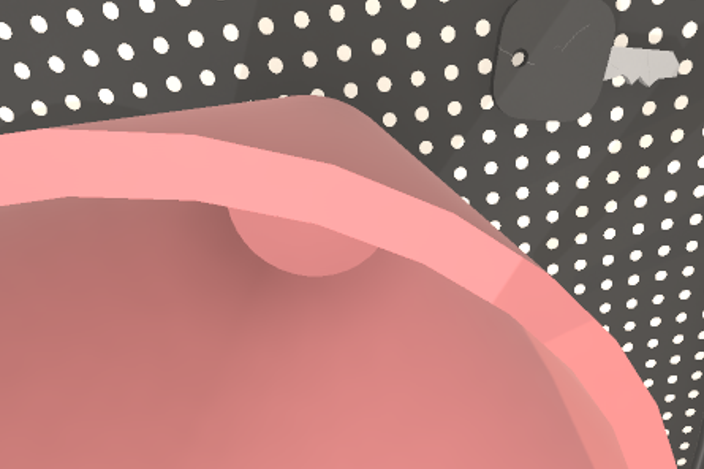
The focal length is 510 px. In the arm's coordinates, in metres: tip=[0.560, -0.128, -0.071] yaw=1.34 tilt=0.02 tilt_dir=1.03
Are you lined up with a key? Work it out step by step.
Key: pixel (563, 57)
Going straight down, the gripper lands at: (362, 334)
Offset right in the picture ≈ 0.048 m
Offset up in the picture ≈ 0.079 m
Picture right, in the arm's axes = (cos(yaw), sin(yaw)) = (cos(1.34), sin(1.34)) = (0.229, 0.973)
Picture up, in the arm's axes = (-sin(yaw), cos(yaw)) = (-0.973, 0.229)
Move = offset right × picture right + offset up × picture up = 0.048 × (0.229, 0.973) + 0.079 × (-0.973, 0.229) = (-0.066, 0.065) m
Goal = tip + move = (0.560, -0.128) + (-0.066, 0.065) = (0.494, -0.063) m
Distance to move = √((-0.066)² + 0.065²) = 0.093 m
Lined up (within 0.02 m)? 0.093 ≥ 0.02, so no
